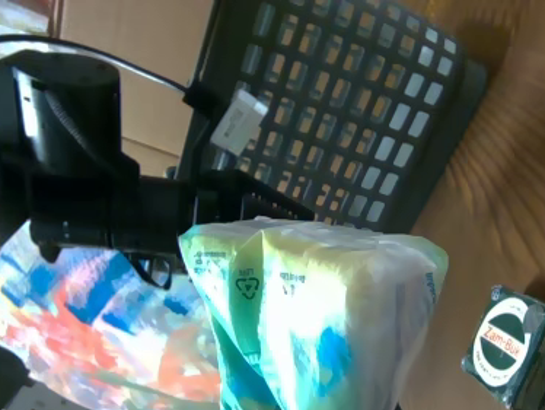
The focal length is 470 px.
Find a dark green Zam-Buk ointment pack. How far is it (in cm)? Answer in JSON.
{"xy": [518, 358], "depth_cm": 27.1}
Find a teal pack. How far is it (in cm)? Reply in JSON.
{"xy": [351, 326], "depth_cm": 7.1}
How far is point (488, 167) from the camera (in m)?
0.433
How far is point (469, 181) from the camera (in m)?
0.459
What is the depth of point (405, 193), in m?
0.541
